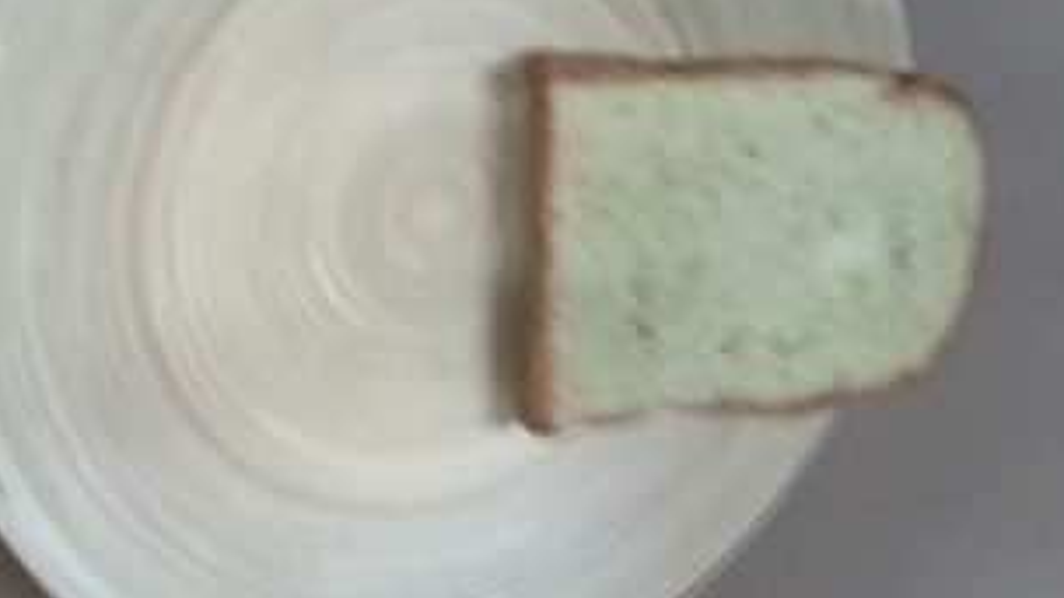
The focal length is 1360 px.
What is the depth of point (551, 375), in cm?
41.1
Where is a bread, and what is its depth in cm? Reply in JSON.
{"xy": [754, 229], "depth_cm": 40.8}
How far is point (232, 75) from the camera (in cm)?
35.7
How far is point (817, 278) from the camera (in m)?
0.418
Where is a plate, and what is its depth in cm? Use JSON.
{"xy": [218, 260], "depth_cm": 37.4}
